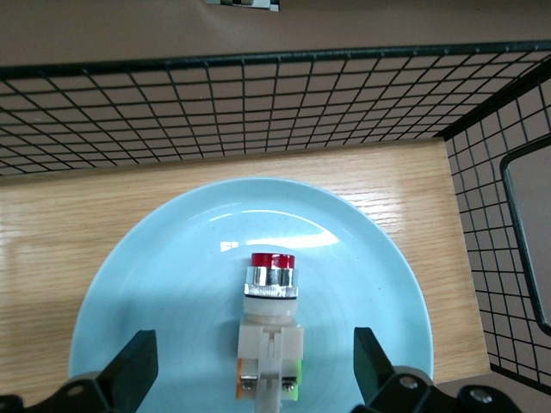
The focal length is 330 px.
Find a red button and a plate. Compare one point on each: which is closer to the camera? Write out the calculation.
Red button: pixel (270, 327), depth ≈ 16.2 cm
Plate: pixel (171, 276), depth ≈ 18.7 cm
Comparison: 16.2 < 18.7
Answer: red button
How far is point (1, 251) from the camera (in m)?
0.18
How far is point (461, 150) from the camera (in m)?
0.21
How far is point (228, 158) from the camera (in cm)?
20.5
